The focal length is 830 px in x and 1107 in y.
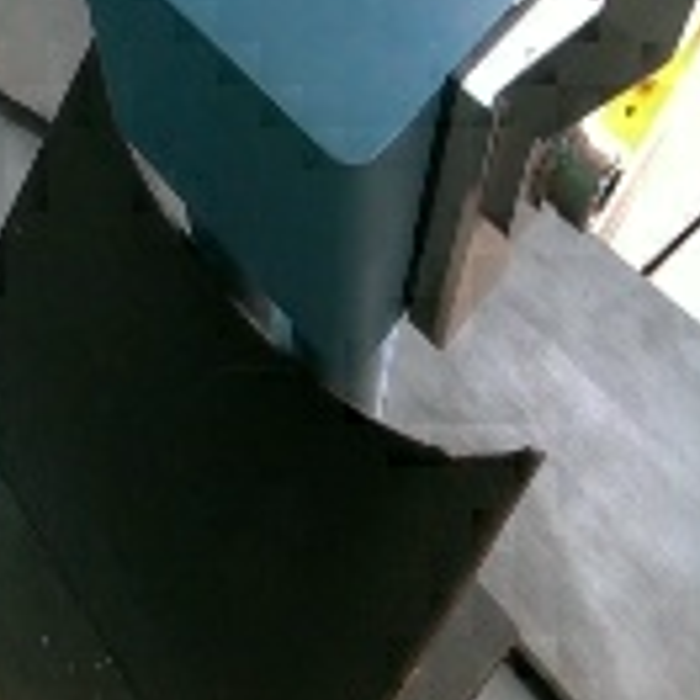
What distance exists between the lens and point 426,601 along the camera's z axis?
142 mm

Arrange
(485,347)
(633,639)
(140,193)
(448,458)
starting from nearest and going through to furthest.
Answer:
(448,458)
(140,193)
(633,639)
(485,347)

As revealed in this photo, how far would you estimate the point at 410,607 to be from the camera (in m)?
0.143

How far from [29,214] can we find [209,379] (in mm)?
60

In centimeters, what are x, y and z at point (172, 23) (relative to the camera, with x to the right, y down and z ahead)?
(-3.6, -4.9, 16.2)

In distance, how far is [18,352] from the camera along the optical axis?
0.183m

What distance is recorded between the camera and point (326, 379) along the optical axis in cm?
15.3

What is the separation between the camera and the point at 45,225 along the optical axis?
18.3cm

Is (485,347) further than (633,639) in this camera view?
Yes

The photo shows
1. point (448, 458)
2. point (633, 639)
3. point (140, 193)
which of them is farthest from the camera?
point (633, 639)

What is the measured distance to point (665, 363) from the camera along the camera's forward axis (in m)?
0.451

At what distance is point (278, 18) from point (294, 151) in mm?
20

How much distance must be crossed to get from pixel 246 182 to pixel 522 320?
298 mm

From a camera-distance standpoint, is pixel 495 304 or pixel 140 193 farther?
pixel 495 304

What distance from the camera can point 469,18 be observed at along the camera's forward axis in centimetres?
16.5

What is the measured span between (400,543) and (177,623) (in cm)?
4.7

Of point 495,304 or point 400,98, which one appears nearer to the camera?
point 400,98

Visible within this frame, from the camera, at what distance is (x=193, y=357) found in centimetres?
16.3

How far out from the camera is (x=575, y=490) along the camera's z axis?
0.400m

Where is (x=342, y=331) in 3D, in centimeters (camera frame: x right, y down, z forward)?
(-0.2, -0.3, 18.3)

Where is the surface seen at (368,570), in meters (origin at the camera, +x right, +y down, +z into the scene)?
(0.003, 0.028, 0.146)
